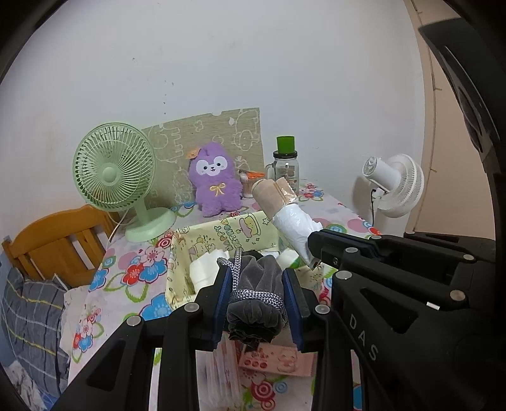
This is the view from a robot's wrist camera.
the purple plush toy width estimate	12.3 cm
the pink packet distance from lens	20.0 cm
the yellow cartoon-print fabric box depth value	34.5 cm
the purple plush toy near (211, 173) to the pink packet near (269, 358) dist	46.8 cm
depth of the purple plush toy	52.5 cm
